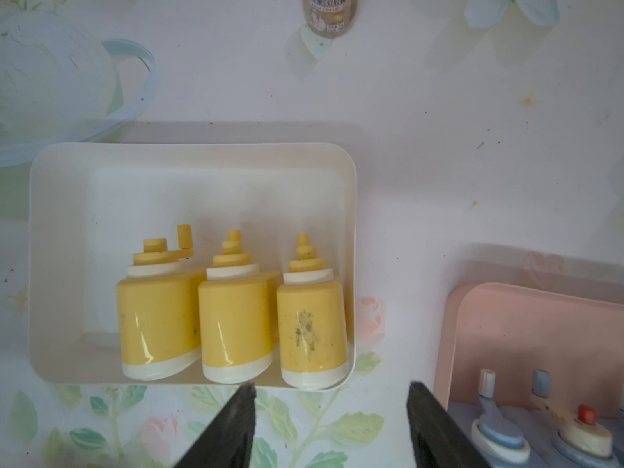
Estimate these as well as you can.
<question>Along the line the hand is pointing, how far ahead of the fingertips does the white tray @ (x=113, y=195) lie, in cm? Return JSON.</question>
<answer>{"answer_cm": 18.3}</answer>
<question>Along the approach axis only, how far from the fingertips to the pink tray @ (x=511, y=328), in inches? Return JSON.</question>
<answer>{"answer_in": 4.9}</answer>
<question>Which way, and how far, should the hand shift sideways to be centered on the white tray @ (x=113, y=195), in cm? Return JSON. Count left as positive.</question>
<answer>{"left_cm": 21.4}</answer>
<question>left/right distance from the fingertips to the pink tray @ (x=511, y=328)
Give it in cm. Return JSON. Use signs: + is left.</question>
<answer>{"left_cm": -16.6}</answer>
